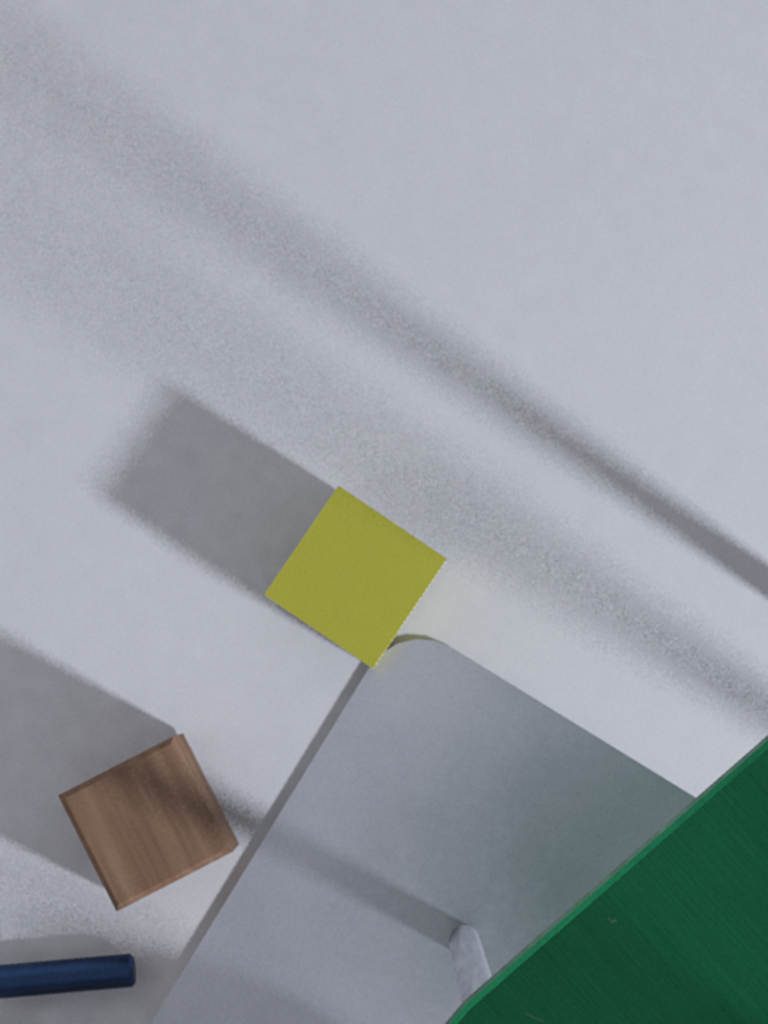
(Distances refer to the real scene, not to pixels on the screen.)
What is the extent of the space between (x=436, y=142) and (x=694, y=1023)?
30.0 cm

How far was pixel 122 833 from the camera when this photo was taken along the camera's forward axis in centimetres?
64.3

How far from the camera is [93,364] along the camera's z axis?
26.87 inches

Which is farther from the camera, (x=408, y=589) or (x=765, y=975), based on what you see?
(x=408, y=589)

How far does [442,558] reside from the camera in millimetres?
653

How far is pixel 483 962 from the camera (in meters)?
0.593

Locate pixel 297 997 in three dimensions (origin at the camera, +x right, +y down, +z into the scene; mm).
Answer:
(-22, 125, 671)

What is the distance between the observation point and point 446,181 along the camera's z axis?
2.248ft

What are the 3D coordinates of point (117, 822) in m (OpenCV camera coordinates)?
(-0.066, 0.077, 0.643)

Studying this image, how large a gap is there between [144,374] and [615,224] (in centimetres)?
13.0

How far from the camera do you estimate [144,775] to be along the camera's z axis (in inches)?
25.35

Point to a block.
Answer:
(355,576)

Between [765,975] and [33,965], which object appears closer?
[765,975]

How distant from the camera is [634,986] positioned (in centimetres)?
45.4

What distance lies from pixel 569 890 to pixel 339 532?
0.111 m

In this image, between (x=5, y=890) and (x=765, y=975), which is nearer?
(x=765, y=975)

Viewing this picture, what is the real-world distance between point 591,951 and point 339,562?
0.214 metres

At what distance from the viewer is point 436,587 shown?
67.9cm
